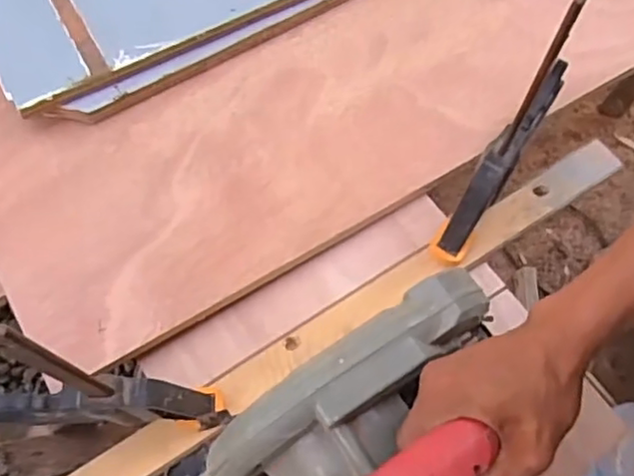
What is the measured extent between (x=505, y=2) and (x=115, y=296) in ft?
1.680

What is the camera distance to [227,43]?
0.649m

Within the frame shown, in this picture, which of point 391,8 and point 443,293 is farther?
point 391,8

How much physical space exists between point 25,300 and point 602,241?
1.097 meters

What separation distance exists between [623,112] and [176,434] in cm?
123.9

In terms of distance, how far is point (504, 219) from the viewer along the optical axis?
610mm

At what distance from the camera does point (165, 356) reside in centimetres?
56.1

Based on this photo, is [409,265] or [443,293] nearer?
[443,293]

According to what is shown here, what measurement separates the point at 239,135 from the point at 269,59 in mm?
92

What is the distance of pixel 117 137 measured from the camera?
24.41 inches

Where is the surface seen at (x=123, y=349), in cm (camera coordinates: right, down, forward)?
(-16.1, 9.3, 53.3)

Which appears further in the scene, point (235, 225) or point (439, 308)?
point (235, 225)

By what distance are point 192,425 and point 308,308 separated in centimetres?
13.9

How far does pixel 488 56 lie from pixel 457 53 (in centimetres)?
3.2

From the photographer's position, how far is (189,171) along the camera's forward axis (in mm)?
611

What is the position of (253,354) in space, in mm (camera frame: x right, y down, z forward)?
(-56, 102, 558)

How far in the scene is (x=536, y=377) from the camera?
0.369 metres

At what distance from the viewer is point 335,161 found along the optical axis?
0.620 meters

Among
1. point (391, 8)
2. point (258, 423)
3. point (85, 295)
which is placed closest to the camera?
point (258, 423)

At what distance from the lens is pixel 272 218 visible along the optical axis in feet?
1.935

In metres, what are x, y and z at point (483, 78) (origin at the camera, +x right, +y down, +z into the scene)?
(0.172, -0.165, 0.666)

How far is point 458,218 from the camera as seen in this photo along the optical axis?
55.4cm

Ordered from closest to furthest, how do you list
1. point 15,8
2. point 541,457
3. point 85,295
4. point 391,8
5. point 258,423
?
point 541,457
point 258,423
point 85,295
point 15,8
point 391,8
